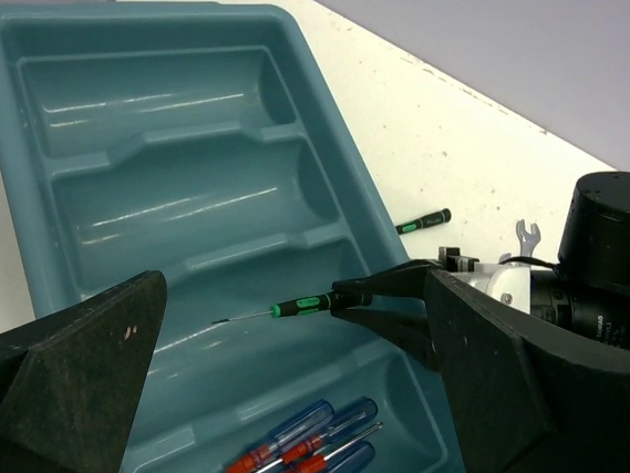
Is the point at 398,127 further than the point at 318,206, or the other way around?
the point at 398,127

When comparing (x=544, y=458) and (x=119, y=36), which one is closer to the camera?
(x=544, y=458)

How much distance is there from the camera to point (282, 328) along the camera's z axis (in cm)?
42.0

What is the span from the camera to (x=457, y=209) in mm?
582

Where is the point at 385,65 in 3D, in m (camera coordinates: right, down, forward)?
(0.105, -0.253, 0.638)

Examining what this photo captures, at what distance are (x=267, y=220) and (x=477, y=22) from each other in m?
0.427

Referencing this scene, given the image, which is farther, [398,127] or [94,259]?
[398,127]

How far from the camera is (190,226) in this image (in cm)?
42.6

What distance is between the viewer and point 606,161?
75.8 cm

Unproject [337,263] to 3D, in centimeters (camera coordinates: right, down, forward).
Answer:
(2.3, 2.7, 44.9)

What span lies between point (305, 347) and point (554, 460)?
1.169 ft

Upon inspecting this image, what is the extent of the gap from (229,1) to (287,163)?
265mm

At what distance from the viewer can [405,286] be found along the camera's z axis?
29.0 centimetres

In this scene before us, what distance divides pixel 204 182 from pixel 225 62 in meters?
0.145

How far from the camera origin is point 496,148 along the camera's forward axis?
65.9cm

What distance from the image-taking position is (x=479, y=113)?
679mm

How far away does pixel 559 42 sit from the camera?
60.0 centimetres

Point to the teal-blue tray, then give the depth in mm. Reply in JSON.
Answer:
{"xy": [121, 10], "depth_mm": 389}
